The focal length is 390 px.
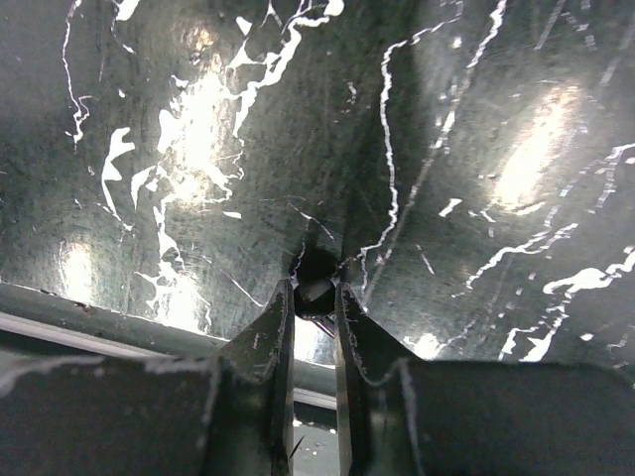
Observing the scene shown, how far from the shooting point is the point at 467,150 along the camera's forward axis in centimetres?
12.5

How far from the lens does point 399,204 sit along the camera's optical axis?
136 mm

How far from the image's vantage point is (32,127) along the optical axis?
13.2 cm

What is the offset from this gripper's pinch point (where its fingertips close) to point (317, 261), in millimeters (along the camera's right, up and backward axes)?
(0, 12, -1)

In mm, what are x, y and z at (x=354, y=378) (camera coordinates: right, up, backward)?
(6, -24, -68)

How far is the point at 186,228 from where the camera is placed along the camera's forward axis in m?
0.15

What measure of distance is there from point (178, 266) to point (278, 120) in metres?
0.07

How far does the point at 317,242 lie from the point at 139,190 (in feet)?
0.22

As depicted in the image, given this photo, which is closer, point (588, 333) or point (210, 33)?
point (210, 33)

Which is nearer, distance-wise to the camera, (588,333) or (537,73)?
(537,73)

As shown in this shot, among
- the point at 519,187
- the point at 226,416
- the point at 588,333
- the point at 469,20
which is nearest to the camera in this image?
the point at 226,416

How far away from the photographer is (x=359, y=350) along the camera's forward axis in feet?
0.27

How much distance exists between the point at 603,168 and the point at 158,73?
0.478 feet

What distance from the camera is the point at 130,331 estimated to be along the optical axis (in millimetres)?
185

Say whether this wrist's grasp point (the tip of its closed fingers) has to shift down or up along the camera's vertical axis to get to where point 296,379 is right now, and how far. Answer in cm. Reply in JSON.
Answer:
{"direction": "down", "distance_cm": 4.8}

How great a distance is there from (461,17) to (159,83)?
93 mm

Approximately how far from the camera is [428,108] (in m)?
0.12

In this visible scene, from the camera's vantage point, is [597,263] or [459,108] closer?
[459,108]

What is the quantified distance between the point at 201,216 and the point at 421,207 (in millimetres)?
80

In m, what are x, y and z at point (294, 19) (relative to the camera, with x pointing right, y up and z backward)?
(-0.008, 0.064, -0.111)

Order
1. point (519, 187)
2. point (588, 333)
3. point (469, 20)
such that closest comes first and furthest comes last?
point (469, 20)
point (519, 187)
point (588, 333)

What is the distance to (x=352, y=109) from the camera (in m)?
0.12

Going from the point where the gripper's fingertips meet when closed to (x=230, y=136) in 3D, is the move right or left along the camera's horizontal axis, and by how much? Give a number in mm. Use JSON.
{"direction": "left", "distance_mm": 28}

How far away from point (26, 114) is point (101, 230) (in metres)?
0.05

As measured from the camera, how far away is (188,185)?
0.454 feet

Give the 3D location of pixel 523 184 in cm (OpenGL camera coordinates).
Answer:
(6.8, 1.9, -13.0)

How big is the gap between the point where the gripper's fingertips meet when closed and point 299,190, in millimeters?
40
